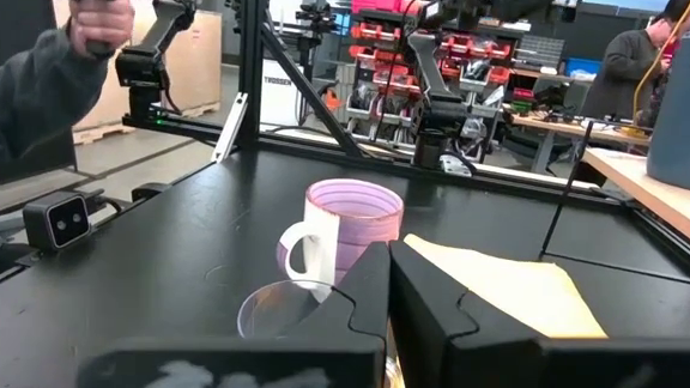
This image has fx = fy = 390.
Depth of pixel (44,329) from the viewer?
Close to 0.29 metres.

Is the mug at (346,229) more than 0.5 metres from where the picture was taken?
no

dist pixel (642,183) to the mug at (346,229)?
Best guess: 0.27 metres.

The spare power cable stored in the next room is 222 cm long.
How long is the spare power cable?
The spare power cable is 222 cm long.

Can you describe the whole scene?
A black gripper reaches over a dark tabletop holding a purple and white mug and a yellow cloth-like item. Robot arms and a dark frame stand around the table, and a person's hand is visible at the upper left. Behind them is a workshop with shelves of red bins and a person at a bench on the right.

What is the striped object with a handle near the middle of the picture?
A mug

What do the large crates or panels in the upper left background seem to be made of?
Wood or cardboard

